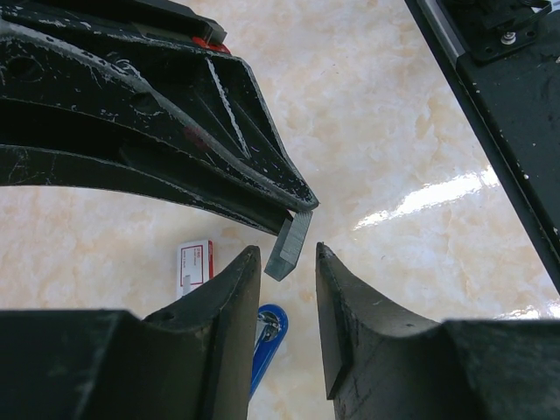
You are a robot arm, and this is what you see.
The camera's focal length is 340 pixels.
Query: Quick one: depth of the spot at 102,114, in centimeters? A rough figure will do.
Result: 11
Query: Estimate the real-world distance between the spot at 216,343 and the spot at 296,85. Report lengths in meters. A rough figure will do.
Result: 0.40
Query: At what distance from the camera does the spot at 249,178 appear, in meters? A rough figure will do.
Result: 0.14
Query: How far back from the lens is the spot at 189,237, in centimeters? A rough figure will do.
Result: 40
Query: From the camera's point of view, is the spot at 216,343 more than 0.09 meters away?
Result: No.
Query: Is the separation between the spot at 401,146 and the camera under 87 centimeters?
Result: Yes.
